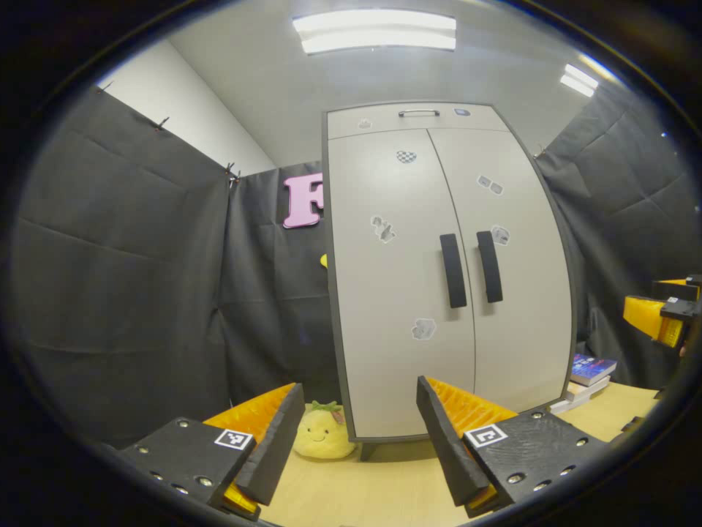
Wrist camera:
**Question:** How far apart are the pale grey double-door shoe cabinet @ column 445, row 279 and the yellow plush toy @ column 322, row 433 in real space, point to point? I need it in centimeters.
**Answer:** approx. 56.8 cm

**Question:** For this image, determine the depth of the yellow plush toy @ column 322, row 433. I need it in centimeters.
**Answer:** approx. 48.2 cm

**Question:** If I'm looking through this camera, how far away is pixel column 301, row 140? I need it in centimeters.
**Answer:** approx. 222.4 cm

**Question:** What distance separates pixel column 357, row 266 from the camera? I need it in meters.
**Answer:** approx. 0.478 m

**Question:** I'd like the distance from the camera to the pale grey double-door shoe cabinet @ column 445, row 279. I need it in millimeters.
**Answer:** approx. 435 mm

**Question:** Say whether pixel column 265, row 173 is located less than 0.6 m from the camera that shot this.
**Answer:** nope

